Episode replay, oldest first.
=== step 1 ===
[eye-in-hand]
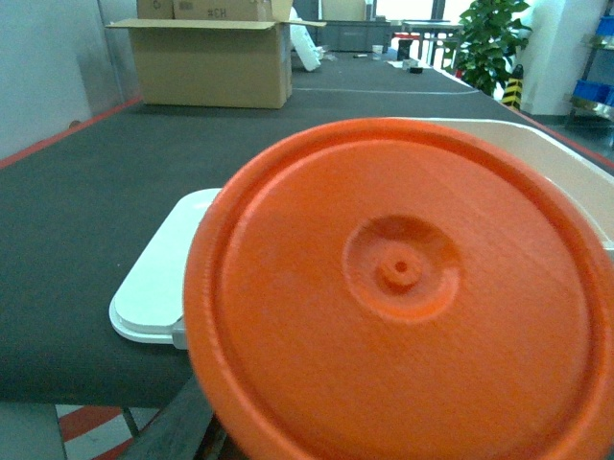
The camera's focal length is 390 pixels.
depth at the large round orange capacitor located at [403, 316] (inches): 3
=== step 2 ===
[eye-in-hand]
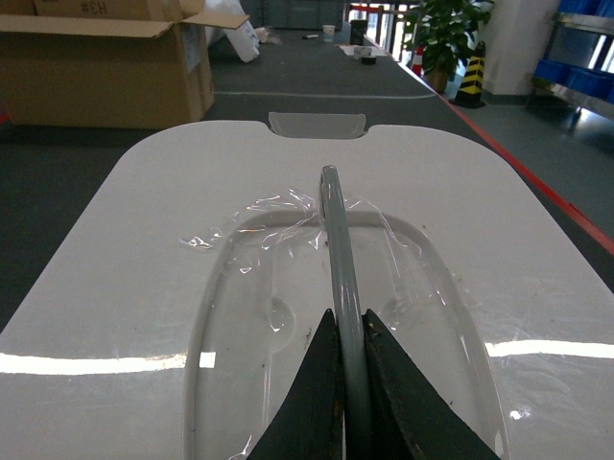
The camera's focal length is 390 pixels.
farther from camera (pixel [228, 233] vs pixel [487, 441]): pixel [228, 233]
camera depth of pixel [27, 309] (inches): 5
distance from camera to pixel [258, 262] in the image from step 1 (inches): 3
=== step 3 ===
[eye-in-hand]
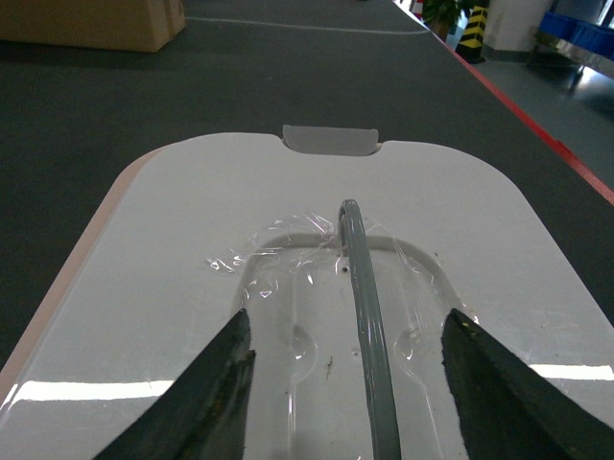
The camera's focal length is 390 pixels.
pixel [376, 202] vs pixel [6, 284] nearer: pixel [376, 202]
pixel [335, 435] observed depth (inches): 5
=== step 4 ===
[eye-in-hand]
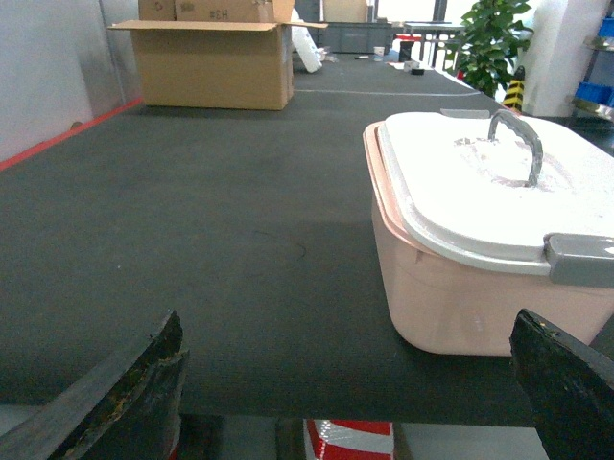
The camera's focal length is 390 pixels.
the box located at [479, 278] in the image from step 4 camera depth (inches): 12
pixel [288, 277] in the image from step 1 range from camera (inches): 3
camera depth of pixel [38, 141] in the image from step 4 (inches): 37
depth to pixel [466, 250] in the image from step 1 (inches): 3
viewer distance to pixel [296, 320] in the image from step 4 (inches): 16
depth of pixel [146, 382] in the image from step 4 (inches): 3
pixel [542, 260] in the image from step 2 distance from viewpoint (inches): 7
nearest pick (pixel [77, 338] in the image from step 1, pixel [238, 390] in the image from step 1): pixel [238, 390] in the image from step 1
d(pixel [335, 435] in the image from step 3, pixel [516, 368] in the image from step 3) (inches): 3
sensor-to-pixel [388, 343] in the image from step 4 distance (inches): 15
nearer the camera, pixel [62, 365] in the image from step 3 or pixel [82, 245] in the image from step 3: pixel [62, 365] in the image from step 3
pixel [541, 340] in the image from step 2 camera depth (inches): 5
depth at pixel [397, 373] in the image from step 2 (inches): 3
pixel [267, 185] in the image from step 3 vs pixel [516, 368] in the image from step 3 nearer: pixel [516, 368] in the image from step 3
